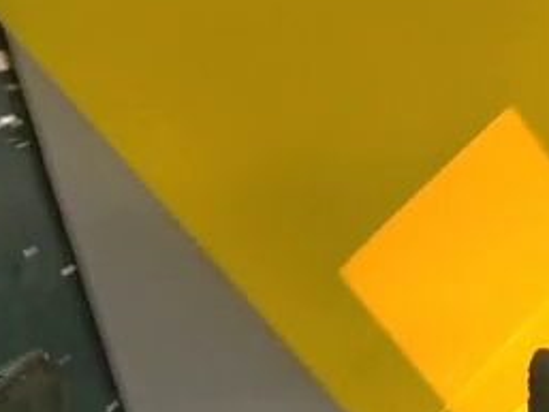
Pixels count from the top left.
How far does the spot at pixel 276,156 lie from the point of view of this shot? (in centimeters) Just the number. 23
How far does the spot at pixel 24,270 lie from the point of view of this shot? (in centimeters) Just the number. 22
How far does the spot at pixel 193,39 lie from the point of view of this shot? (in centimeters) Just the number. 23
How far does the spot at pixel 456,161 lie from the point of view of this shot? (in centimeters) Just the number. 24
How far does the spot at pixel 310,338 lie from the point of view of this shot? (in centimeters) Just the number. 23
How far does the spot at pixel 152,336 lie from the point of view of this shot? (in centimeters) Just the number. 22
